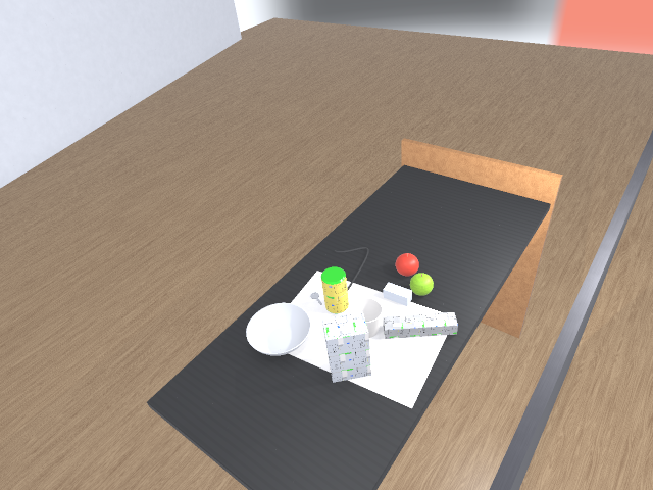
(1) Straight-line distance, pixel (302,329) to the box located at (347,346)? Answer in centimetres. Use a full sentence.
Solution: In the real scene, pixel (302,329) and the box located at (347,346) are separated by 23 cm, point to point.
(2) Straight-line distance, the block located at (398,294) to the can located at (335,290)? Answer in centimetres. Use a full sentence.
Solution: In the real scene, the block located at (398,294) and the can located at (335,290) are separated by 18 cm, point to point.
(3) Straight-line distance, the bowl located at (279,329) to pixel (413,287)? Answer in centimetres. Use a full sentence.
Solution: In the real scene, the bowl located at (279,329) and pixel (413,287) are separated by 39 cm, point to point.
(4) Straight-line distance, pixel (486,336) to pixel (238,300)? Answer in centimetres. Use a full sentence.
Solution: In the real scene, pixel (486,336) and pixel (238,300) are separated by 120 cm, point to point.
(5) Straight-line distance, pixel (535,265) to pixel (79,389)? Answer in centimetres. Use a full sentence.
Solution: In the real scene, pixel (535,265) and pixel (79,389) are separated by 197 cm, point to point.
